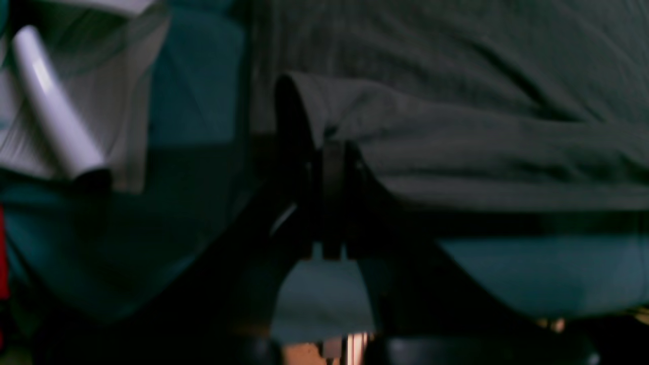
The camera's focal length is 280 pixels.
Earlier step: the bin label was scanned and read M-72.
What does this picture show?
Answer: A dark gripper is at a piece of dark grey cloth over a teal surface, with a pale rod-like object at the upper left.
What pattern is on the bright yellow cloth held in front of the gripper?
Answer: The cloth is dark grey, not yellow.
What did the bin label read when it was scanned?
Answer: M-72
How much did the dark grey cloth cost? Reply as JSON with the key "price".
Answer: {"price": "can't tell from the photo"}
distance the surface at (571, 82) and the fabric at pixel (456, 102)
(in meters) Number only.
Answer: 0.09
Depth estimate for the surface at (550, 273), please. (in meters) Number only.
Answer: 0.18
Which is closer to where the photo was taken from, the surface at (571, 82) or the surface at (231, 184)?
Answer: surface at (231, 184)
